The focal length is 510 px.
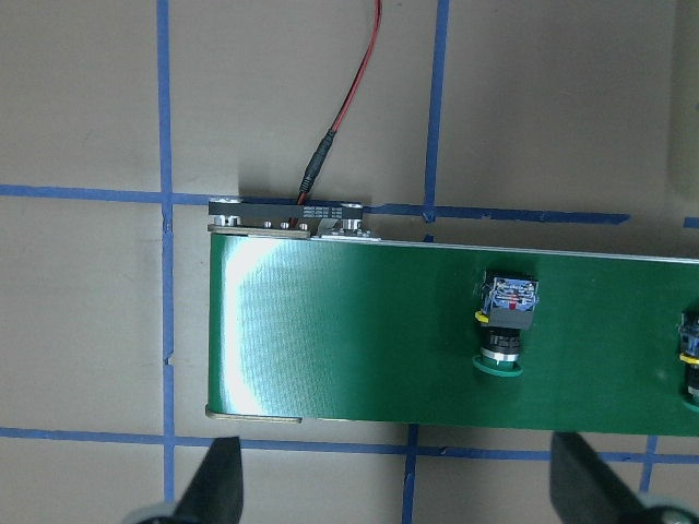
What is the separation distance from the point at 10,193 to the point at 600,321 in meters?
0.53

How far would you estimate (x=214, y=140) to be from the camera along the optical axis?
1.480 ft

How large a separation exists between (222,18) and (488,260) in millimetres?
304

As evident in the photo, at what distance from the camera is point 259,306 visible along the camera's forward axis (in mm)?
406

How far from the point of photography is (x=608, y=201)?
0.46 metres

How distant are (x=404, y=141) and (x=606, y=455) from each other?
371 mm

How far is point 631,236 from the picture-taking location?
0.47 metres

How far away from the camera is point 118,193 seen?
18.05 inches

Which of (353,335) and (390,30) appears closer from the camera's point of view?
(353,335)

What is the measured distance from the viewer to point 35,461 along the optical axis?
0.50 m

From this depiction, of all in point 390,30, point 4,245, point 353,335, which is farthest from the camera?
point 4,245

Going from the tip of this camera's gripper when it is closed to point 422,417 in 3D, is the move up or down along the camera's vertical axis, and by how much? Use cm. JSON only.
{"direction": "down", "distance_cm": 7.0}

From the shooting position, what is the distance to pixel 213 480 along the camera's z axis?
120 millimetres

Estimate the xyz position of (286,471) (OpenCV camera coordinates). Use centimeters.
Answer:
(-6.6, 20.7, 50.7)

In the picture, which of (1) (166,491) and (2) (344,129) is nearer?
(2) (344,129)

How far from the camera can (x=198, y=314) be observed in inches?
18.84

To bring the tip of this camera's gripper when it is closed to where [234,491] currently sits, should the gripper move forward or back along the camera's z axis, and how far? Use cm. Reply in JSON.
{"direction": "back", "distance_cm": 2.3}

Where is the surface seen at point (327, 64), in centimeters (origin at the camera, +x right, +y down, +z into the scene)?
(-2.2, -17.4, 44.1)

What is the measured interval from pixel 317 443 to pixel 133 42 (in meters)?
0.41

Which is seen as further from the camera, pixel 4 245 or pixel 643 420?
pixel 4 245

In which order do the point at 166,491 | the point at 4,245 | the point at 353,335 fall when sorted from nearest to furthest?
the point at 353,335
the point at 4,245
the point at 166,491

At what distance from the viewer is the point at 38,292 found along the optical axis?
473mm

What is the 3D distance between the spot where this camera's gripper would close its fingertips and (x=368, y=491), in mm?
392

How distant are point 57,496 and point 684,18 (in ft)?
2.44

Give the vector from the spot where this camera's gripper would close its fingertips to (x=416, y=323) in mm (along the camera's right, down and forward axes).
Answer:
(39, -9, 249)

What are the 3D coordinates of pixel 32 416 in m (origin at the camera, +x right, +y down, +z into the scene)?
(-0.314, 0.150, 0.495)

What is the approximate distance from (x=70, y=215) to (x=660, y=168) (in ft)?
1.77
